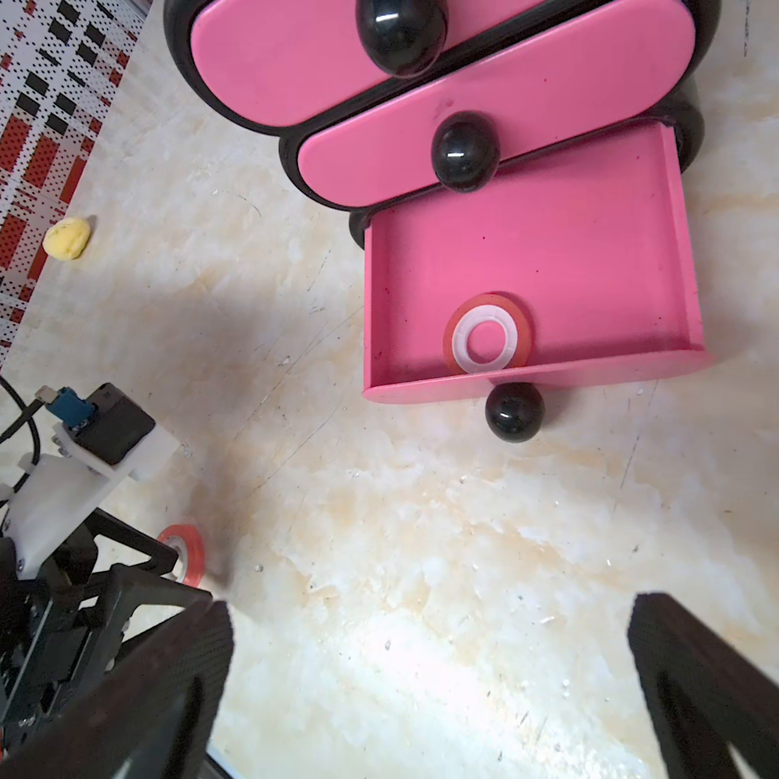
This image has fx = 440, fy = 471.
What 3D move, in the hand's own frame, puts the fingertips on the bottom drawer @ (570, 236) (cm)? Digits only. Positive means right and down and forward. 8.4, -4.5, 20.4
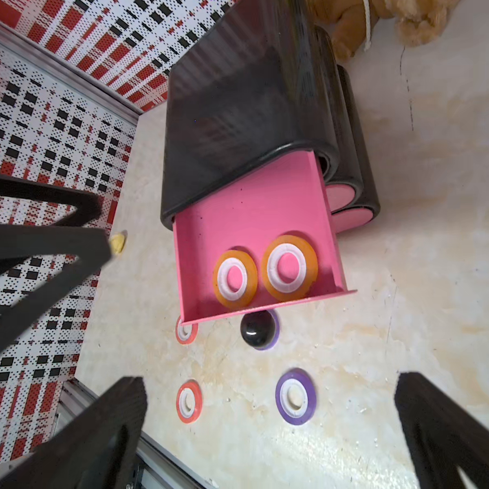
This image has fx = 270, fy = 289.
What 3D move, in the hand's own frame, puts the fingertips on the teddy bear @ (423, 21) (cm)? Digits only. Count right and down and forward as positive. 19.1, -16.3, 35.6
